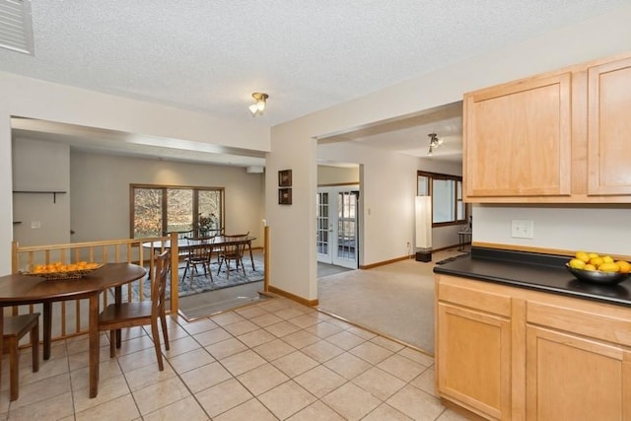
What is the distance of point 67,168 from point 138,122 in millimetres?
3207

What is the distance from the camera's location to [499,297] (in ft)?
5.46

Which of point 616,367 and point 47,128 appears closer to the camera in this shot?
point 616,367

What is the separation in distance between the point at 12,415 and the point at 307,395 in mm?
1907

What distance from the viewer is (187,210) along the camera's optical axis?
7758 mm

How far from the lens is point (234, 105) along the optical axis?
3.45 m

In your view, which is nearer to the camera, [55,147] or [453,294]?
[453,294]

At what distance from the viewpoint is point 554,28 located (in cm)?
191

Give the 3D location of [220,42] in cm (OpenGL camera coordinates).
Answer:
(-69, 122, -211)

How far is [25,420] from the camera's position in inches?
71.7

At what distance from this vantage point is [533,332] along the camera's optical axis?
5.07 ft

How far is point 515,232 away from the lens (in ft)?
7.06

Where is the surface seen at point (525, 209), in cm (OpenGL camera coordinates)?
(153, 1, -211)

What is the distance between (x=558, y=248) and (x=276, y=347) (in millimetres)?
2415

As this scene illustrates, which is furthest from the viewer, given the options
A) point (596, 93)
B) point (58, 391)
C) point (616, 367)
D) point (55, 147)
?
point (55, 147)

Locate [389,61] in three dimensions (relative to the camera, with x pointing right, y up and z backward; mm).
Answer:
(613, 1225, -2387)

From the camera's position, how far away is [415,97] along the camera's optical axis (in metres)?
2.67

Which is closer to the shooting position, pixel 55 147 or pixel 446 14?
pixel 446 14

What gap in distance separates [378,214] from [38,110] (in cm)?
535

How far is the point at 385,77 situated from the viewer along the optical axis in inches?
106

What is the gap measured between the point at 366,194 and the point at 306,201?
236cm

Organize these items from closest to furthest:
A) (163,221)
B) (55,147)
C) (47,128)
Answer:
(47,128) → (55,147) → (163,221)

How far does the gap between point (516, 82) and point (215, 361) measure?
310 cm
